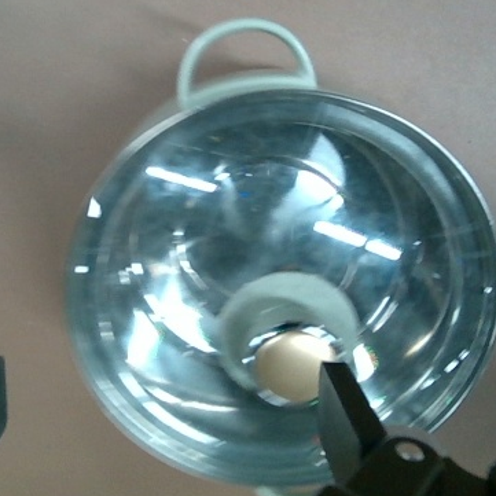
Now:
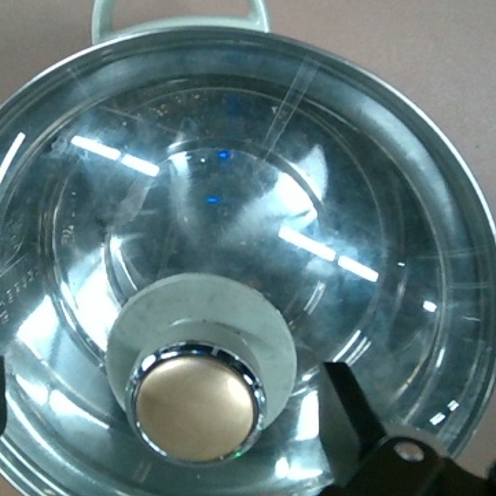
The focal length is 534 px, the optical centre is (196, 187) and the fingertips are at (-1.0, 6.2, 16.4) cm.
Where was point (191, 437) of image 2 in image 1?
[297, 387]
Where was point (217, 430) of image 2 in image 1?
[313, 380]
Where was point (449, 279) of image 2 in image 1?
[457, 252]
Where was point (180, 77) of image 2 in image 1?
[244, 122]
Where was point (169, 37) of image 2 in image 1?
[243, 98]
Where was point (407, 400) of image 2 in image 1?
[429, 351]
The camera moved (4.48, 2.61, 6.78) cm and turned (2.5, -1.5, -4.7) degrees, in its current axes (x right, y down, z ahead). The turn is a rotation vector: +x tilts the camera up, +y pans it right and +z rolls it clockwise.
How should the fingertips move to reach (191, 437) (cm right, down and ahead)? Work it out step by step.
In image 1: (297, 387)
Lens distortion: small
Without the rotation = (297, 387) rotated by (-2.5, 1.5, 4.7) degrees = (295, 424)
Disparity in x = 295 - 191 = 104 px
Pixels from centre = 295 - 196 = 99 px
Depth = (focal length * move right - pixels from centre * move ahead) / disparity = (534 * 4.48 - 99 * 6.78) / 104 = (2392.32 - 671.22) / 104 = 1721.1 / 104 = 16.5 cm
Right of the camera = (x - centre x) * depth / focal length = (191 - 196) * 16.5 / 534 = -0.2 cm
Down from the camera = (y - centre y) * depth / focal length = (437 - 187) * 16.5 / 534 = 7.7 cm
From the fingertips = (right, down, depth) - fingertips = (-0.2, 7.7, 16.5) - (-1.0, 6.2, 16.4) = (0.8, 1.5, 0.1) cm
Between the fingers? maybe
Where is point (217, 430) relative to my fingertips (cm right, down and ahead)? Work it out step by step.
In image 1: (313, 380)
Lens distortion: small
Without the rotation = (313, 380) rotated by (-2.5, 1.5, 4.7) degrees = (312, 418)
Disparity in x = 312 - 217 = 95 px
Pixels from centre = 312 - 196 = 116 px
Depth = (focal length * move right - pixels from centre * move ahead) / disparity = (534 * 4.48 - 116 * 6.78) / 95 = (2392.32 - 786.48) / 95 = 1605.84 / 95 = 16.9 cm
Right of the camera = (x - centre x) * depth / focal length = (217 - 196) * 16.9 / 534 = 0.7 cm
Down from the camera = (y - centre y) * depth / focal length = (430 - 187) * 16.9 / 534 = 7.7 cm
From the fingertips = (right, down, depth) - fingertips = (0.7, 7.7, 16.9) - (-1.0, 6.2, 16.4) = (1.7, 1.5, 0.5) cm
Between the fingers? maybe
